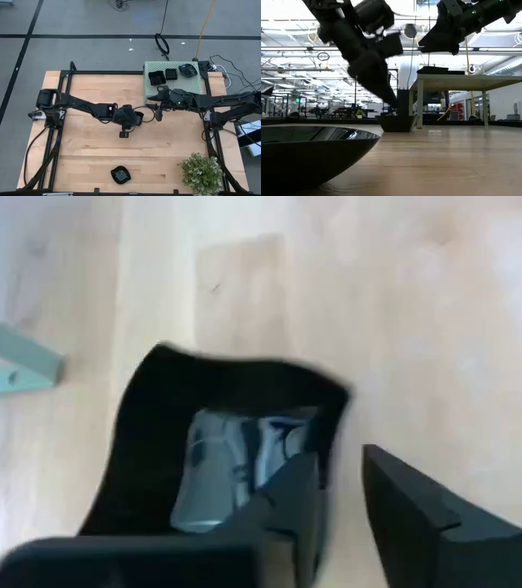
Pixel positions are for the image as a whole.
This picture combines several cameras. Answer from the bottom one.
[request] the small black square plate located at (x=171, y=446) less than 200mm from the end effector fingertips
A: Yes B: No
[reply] A
